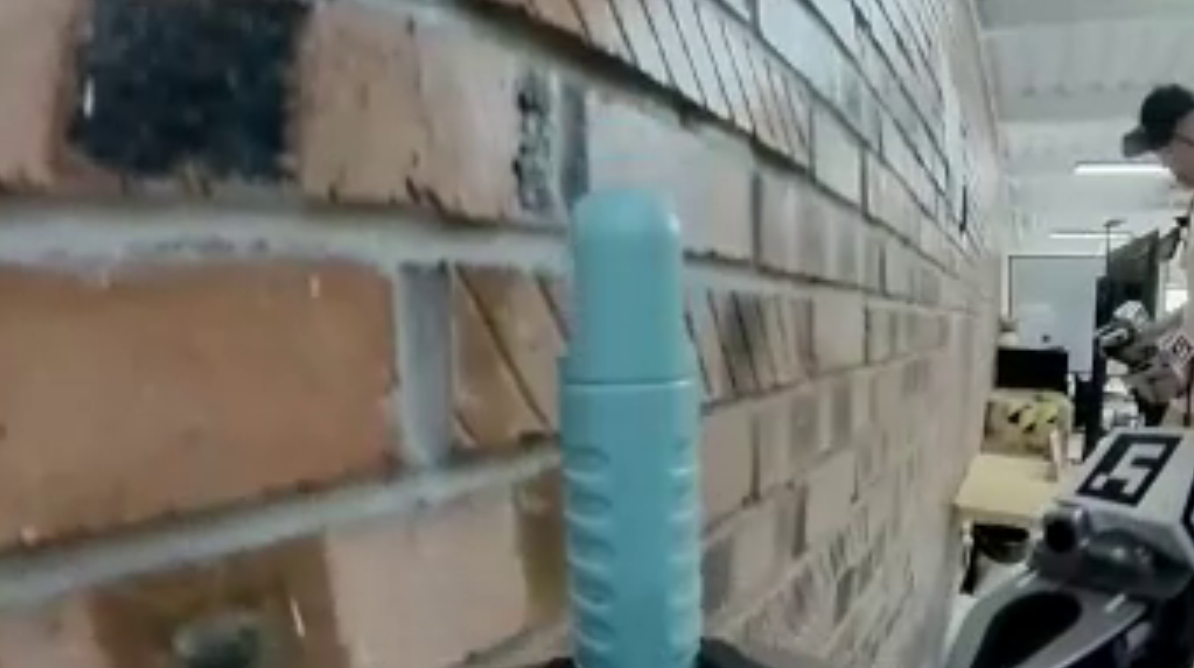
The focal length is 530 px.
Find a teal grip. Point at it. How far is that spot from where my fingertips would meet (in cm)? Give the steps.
Where the fingertips would meet: pixel (673, 623), depth ~ 11.0 cm
Teal grip: pixel (625, 375), depth ~ 8.6 cm
Forward = object depth - fingertip depth = 8.6 - 11.0 = -2.4 cm
Right of the fingertips ~ -1.0 cm
Down from the fingertips ~ -5.4 cm
Total distance = sqrt(forward**2 + right**2 + down**2) = sqrt((-2.4)**2 + (-1.0)**2 + (-5.4)**2) = 6.0 cm
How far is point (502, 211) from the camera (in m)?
0.135
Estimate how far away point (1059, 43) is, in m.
2.554
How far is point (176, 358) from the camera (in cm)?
7.9
